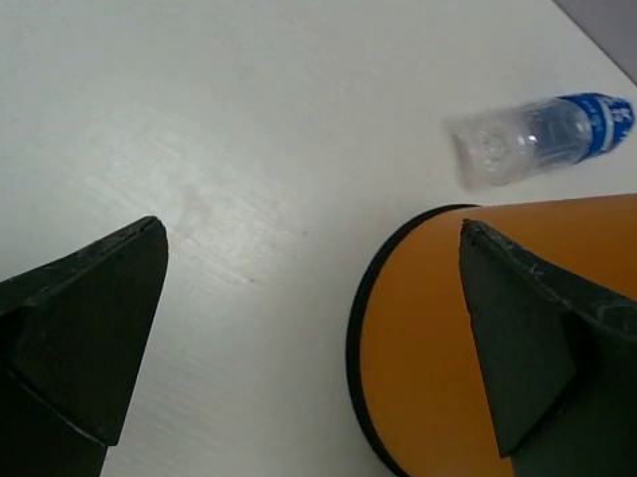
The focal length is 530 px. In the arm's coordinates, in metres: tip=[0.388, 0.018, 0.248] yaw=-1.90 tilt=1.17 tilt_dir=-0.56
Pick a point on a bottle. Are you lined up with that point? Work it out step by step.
Bottle: pixel (508, 145)
Where the gripper would land if it went straight down: (158, 265)
Error right in the image ≈ 0.259 m
Error up in the image ≈ 0.103 m
Image right, in the arm's axes = (cos(yaw), sin(yaw)) = (cos(-1.90), sin(-1.90)) = (-0.323, -0.946)
Image up, in the arm's axes = (-sin(yaw), cos(yaw)) = (0.946, -0.323)
Move = error right × image right + error up × image up = 0.259 × (-0.323, -0.946) + 0.103 × (0.946, -0.323) = (0.014, -0.278) m
Target = tip + move = (0.388, 0.018) + (0.014, -0.278) = (0.402, -0.260) m
Length of the move = √(0.014² + (-0.278)²) = 0.278 m
Lined up (within 0.02 m)? 0.278 ≥ 0.02, so no
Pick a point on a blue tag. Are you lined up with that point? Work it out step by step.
Blue tag: pixel (610, 113)
Where the gripper would land if it went straight down: (158, 265)
Error right in the image ≈ 0.363 m
Error up in the image ≈ 0.142 m
Image right, in the arm's axes = (cos(yaw), sin(yaw)) = (cos(-1.90), sin(-1.90)) = (-0.323, -0.946)
Image up, in the arm's axes = (-sin(yaw), cos(yaw)) = (0.946, -0.323)
Move = error right × image right + error up × image up = 0.363 × (-0.323, -0.946) + 0.142 × (0.946, -0.323) = (0.017, -0.389) m
Target = tip + move = (0.388, 0.018) + (0.017, -0.389) = (0.405, -0.371) m
Length of the move = √(0.017² + (-0.389)²) = 0.389 m
Lined up (within 0.02 m)? 0.389 ≥ 0.02, so no
